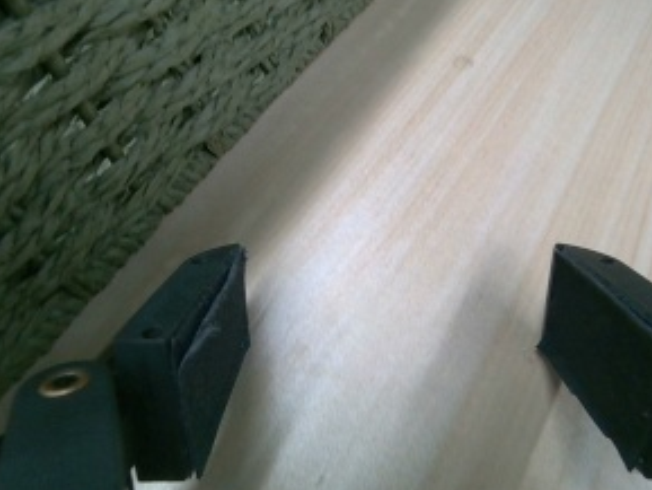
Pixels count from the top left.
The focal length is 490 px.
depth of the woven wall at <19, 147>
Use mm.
~81 mm
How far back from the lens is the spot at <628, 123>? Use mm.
~135 mm
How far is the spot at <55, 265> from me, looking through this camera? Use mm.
~98 mm
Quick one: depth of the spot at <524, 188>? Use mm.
~125 mm
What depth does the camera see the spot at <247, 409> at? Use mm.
~100 mm
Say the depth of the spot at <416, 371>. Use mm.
~102 mm
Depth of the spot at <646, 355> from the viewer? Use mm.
~65 mm
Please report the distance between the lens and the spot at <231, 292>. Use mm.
~83 mm
